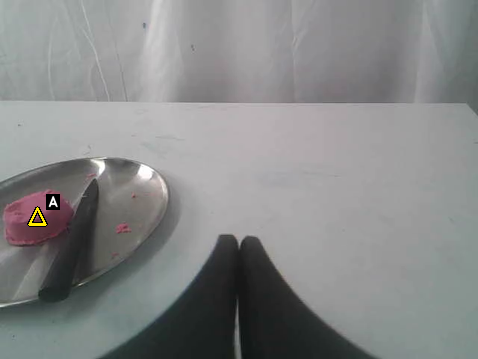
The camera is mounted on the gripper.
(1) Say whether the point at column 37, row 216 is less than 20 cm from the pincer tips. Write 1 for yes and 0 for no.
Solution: 0
